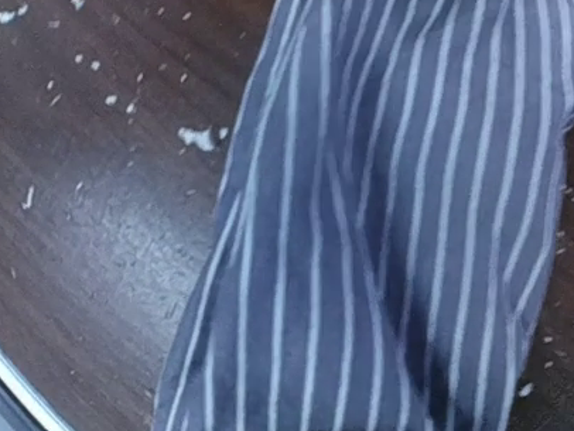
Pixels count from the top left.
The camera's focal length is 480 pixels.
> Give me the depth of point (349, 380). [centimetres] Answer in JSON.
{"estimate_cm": 10.9}
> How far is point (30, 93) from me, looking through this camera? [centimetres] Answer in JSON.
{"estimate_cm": 14.9}
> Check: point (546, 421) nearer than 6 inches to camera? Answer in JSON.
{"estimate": true}
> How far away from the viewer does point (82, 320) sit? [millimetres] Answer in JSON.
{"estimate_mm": 140}
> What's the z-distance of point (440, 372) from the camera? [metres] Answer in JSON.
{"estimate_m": 0.107}
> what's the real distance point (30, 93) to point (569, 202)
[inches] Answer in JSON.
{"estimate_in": 6.9}
